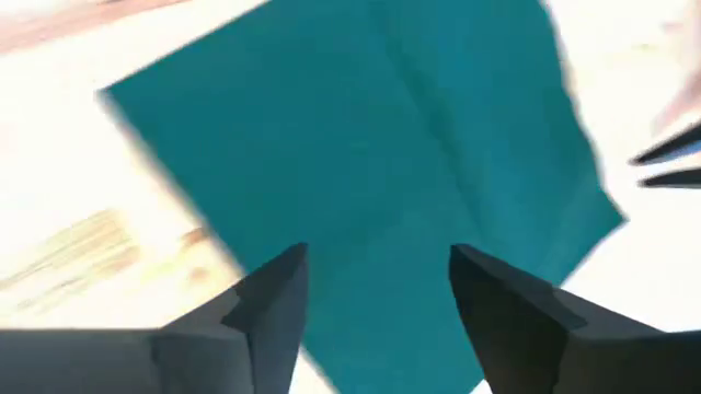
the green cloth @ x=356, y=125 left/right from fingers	0.3 inches to the left
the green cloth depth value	6.6 inches
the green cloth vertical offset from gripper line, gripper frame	1.3 inches up
